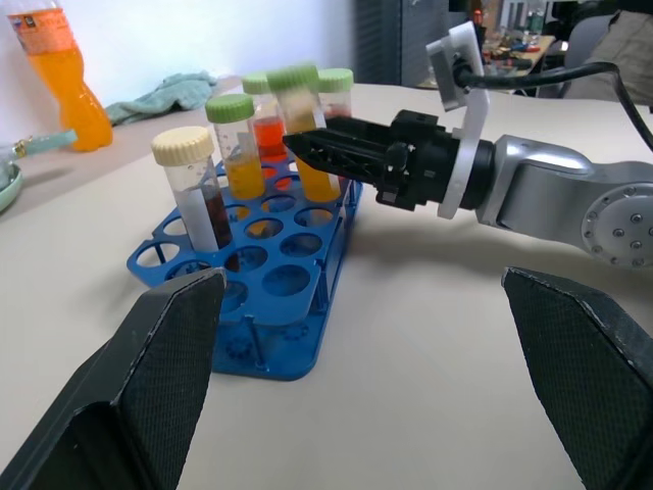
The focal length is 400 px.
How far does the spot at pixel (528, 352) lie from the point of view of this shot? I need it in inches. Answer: ~3.5 inches
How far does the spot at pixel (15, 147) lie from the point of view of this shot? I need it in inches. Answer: ~17.9 inches
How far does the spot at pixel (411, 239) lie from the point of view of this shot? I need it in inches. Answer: ~12.7 inches
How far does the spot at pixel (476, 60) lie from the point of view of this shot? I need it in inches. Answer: ~8.6 inches
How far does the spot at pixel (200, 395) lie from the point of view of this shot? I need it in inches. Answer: ~3.3 inches
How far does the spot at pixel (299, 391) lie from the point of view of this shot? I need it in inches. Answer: ~8.6 inches
